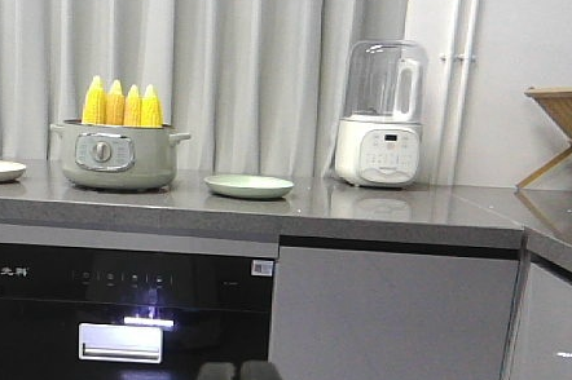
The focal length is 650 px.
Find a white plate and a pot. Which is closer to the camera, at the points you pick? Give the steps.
White plate: pixel (264, 185), depth ≈ 143.6 cm
Pot: pixel (104, 157), depth ≈ 128.2 cm
Compare the depths: 128.2 < 143.6
Closer: pot
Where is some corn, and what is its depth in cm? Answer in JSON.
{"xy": [132, 101], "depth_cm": 145.4}
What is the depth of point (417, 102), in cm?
160.8
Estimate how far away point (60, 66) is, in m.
1.77
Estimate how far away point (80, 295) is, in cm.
126.1
